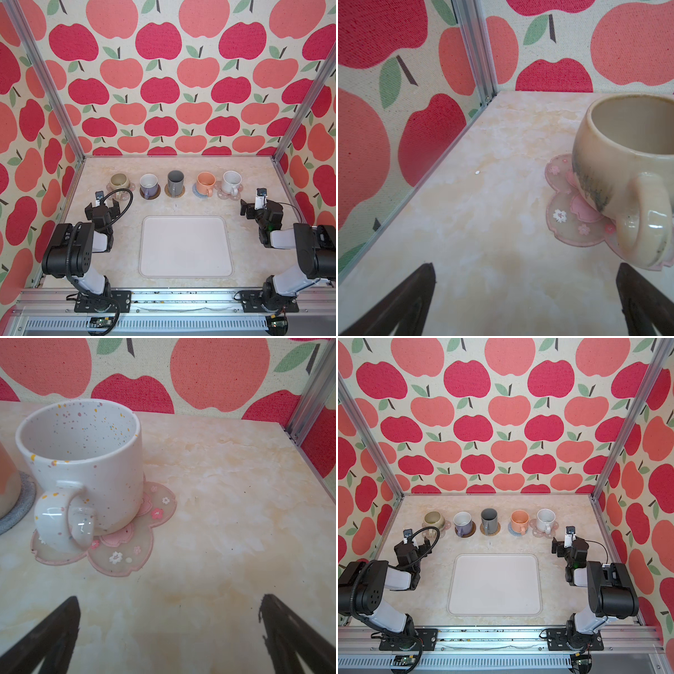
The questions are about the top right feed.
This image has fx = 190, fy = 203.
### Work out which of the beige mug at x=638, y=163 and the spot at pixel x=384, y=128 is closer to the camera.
The beige mug at x=638, y=163

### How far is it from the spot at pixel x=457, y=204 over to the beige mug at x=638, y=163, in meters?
0.193m

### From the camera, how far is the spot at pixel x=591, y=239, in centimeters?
17.1cm

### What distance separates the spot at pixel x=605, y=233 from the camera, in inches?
6.8in

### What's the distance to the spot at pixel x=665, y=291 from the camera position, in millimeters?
134mm

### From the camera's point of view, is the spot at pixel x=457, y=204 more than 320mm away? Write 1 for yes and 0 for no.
0

